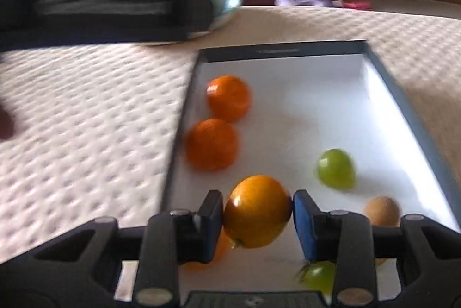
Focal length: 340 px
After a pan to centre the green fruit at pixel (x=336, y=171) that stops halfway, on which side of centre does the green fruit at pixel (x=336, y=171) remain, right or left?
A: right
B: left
A
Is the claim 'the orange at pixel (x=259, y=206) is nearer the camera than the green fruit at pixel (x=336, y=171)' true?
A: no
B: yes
B
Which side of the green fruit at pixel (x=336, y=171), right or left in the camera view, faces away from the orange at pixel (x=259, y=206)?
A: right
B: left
A
